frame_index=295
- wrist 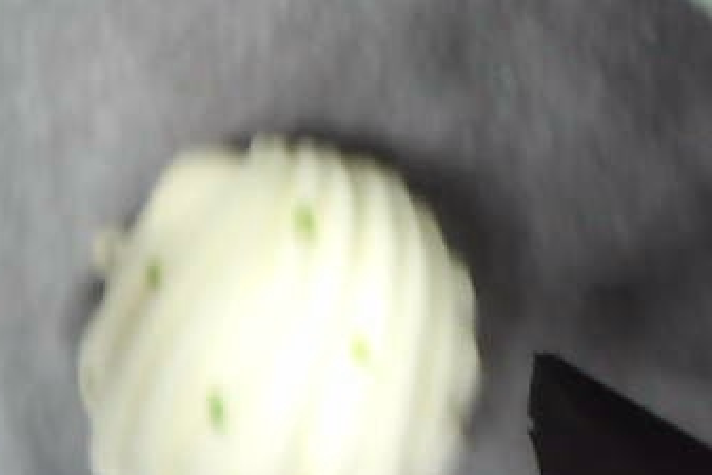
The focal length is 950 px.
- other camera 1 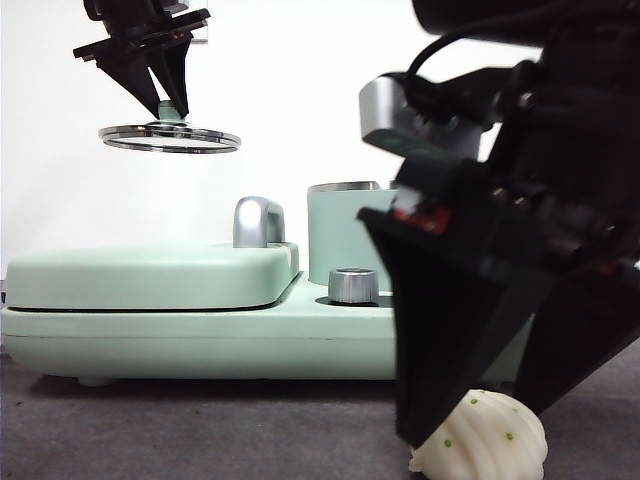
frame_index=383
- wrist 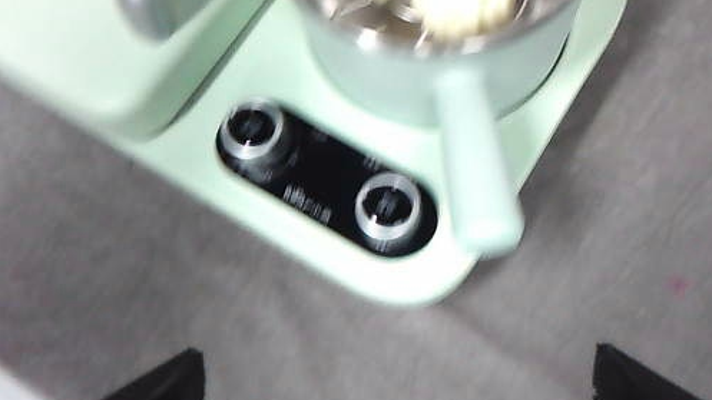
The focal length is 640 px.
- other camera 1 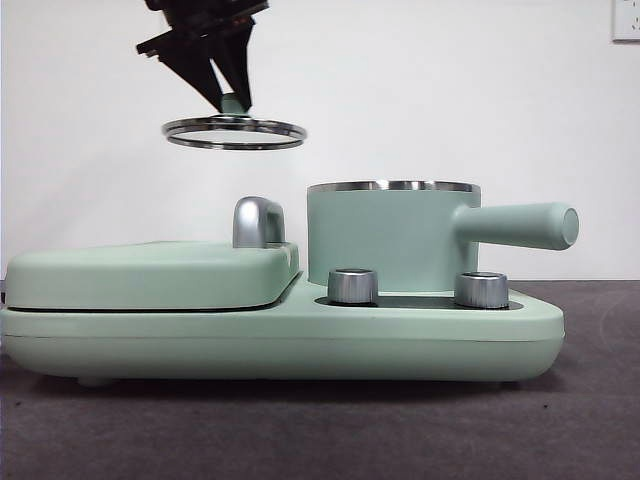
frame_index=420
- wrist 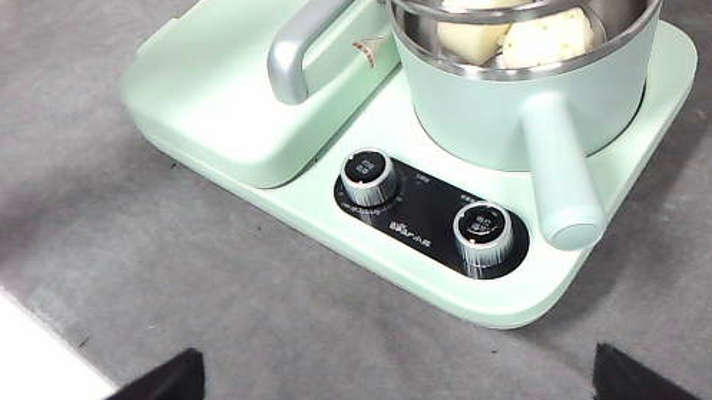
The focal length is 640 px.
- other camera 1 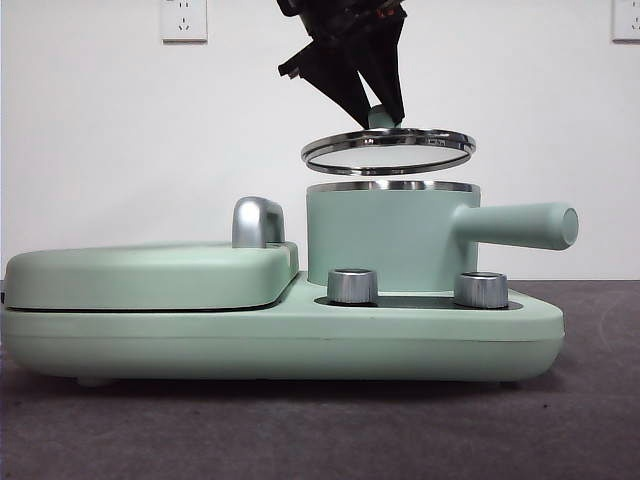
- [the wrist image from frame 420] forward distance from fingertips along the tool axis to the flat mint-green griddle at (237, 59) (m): 0.356
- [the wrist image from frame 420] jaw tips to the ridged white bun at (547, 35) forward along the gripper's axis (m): 0.263
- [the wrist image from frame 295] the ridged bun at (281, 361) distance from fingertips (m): 0.013
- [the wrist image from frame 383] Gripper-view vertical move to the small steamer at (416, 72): up
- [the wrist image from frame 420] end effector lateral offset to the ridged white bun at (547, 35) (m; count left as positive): -0.082
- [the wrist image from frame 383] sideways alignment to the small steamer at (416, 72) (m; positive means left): -0.008
